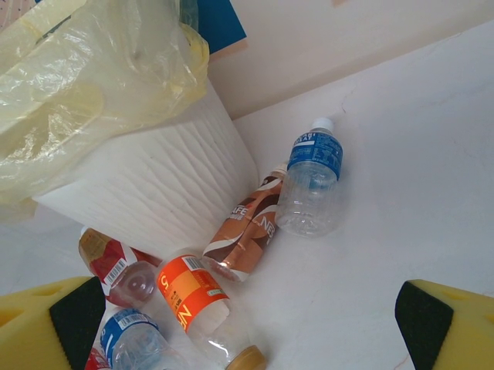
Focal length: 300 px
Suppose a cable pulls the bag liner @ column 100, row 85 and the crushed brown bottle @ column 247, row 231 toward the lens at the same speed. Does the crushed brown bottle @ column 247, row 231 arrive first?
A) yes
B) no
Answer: B) no
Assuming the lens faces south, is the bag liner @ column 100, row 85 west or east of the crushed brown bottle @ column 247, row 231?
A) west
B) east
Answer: B) east
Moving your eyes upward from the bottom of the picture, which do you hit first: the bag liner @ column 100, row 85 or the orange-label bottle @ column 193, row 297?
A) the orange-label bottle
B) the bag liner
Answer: A) the orange-label bottle
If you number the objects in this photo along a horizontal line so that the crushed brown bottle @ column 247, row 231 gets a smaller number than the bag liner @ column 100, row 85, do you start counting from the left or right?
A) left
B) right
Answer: B) right
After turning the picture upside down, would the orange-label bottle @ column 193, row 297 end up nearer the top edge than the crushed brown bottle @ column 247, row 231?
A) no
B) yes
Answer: B) yes
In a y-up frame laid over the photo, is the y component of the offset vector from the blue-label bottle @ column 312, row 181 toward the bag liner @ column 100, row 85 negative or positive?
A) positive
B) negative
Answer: A) positive
